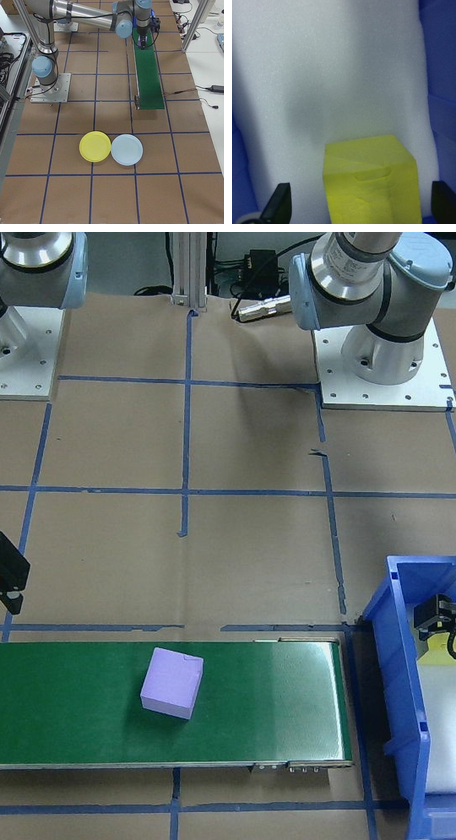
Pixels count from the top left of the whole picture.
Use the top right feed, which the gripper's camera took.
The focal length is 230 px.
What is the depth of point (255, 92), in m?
0.21
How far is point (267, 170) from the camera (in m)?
0.22
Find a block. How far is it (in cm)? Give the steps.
Location: (370, 184)
Edge pixels: (324, 186), (417, 178)
Span in the image = √((417 - 324)² + (186 - 178)²) = 93 px
True span ≈ 6.3 cm
Depth = focal length · true span / span in the image = 230 · 6.3 / 93 = 15.6 cm
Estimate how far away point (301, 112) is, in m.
0.21
